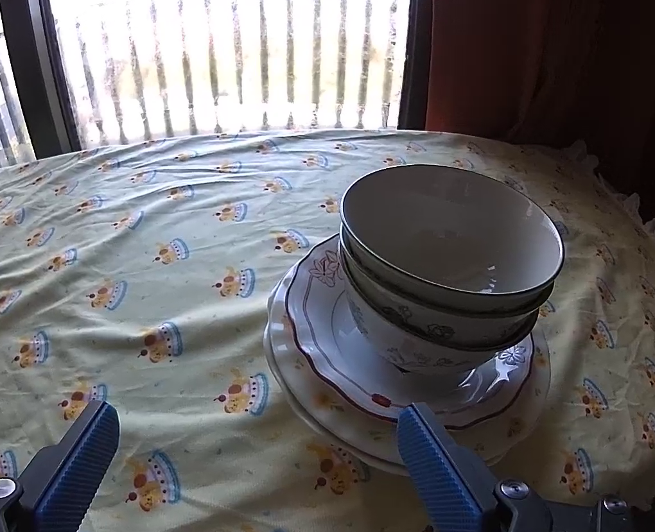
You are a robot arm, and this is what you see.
**Which one's nearer, the bowl at (450, 252) or the point at (361, 32)?**
bowl at (450, 252)

**The point at (359, 104) — depth in cm?**
82.1

**depth of the point at (78, 368)
[cm]**
24.8

**I'm trying to tell which is farther from the camera, the point at (448, 394) or the point at (521, 114).**
point at (521, 114)

**Find the depth of the point at (438, 439). [cm]**
9.4

**Straight-line distance, the bowl at (450, 252) to the point at (448, 394) in cm?**
8.8

**What's the camera's distance to the point at (296, 458) in cm?**
22.2

